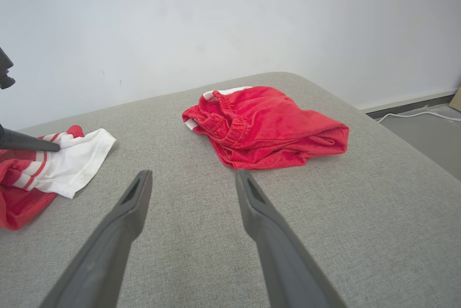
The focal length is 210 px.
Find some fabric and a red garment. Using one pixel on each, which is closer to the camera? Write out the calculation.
Fabric: pixel (376, 208), depth ≈ 20.6 cm
Red garment: pixel (267, 135), depth ≈ 23.5 cm
Compare the depths: 20.6 < 23.5
Closer to the camera: fabric
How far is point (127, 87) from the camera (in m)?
0.59
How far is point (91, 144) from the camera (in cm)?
28.9
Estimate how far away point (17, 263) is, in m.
0.20
